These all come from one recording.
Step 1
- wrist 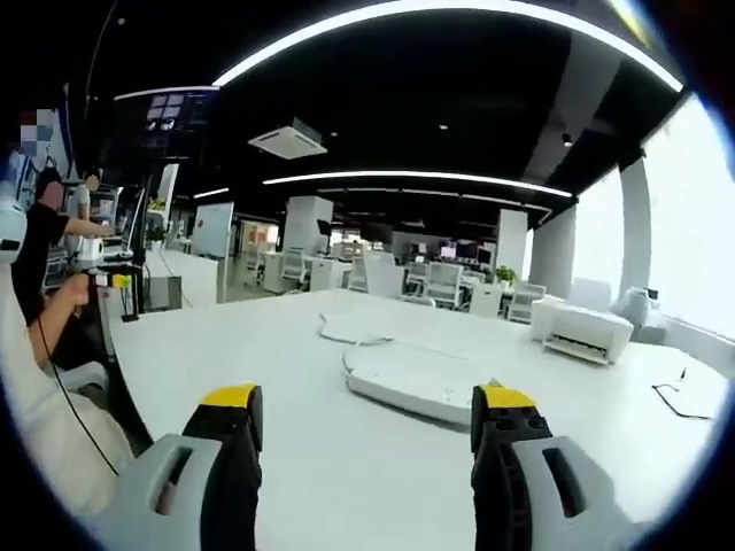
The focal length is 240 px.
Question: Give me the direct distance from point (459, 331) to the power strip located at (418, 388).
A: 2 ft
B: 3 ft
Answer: A: 2 ft

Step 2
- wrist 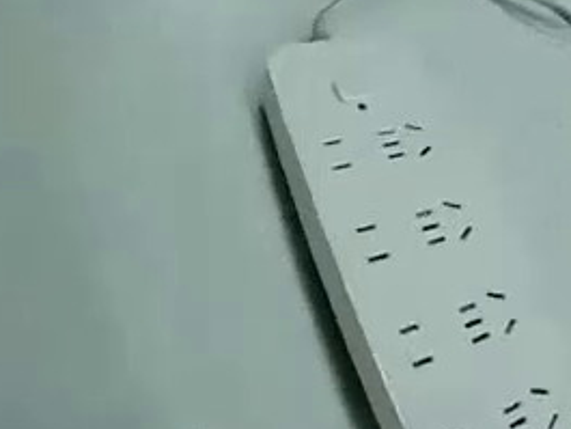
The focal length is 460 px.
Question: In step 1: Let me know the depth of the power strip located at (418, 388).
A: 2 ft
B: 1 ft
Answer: B: 1 ft

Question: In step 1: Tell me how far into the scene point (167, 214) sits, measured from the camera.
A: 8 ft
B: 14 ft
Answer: A: 8 ft

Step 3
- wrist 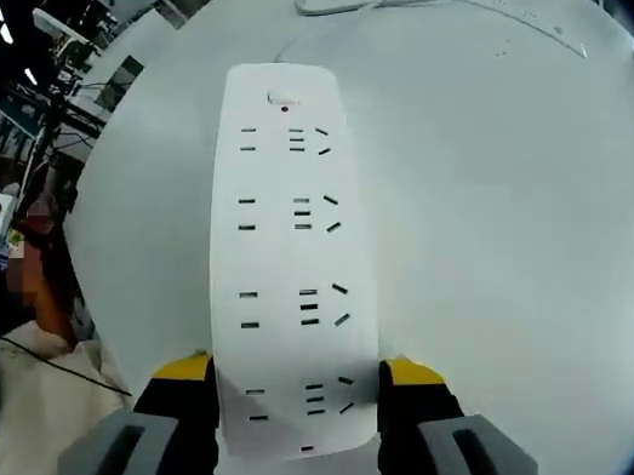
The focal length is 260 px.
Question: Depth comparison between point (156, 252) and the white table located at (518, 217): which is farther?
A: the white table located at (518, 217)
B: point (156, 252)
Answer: B: point (156, 252)

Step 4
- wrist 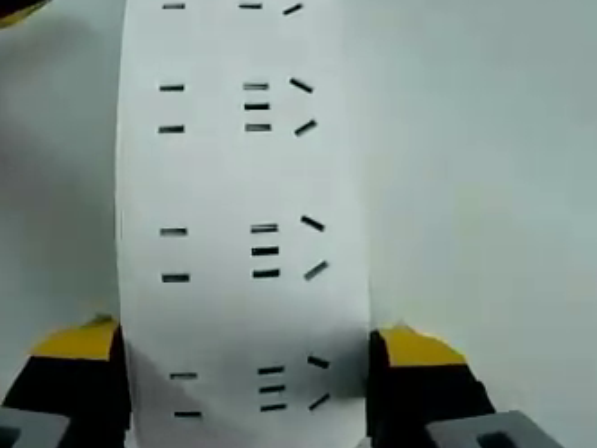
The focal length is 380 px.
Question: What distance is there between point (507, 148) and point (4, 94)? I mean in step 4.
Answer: 1 ft

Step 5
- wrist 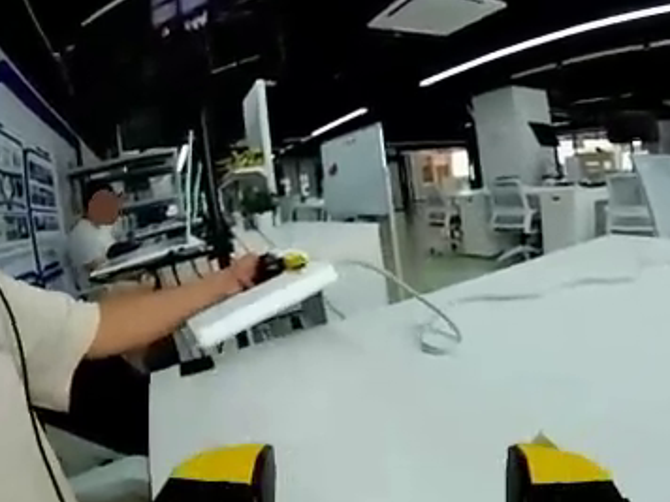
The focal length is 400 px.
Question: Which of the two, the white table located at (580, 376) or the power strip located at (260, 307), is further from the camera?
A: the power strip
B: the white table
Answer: A: the power strip

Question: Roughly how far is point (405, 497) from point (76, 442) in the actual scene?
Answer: 5 ft

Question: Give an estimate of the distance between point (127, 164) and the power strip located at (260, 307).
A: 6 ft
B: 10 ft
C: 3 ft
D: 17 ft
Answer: D: 17 ft

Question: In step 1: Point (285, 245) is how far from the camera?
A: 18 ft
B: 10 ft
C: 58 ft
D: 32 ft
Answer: A: 18 ft

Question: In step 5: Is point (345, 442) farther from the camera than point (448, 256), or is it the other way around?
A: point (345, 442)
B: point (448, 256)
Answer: B: point (448, 256)

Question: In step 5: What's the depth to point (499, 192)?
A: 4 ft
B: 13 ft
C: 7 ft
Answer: B: 13 ft

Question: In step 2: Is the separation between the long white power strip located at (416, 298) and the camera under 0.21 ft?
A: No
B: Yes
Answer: A: No

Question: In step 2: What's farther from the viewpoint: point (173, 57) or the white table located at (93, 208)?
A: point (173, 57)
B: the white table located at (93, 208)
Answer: A: point (173, 57)

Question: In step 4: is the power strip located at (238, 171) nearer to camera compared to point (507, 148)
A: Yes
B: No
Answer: A: Yes

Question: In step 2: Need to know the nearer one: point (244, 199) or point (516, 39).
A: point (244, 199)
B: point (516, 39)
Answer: A: point (244, 199)

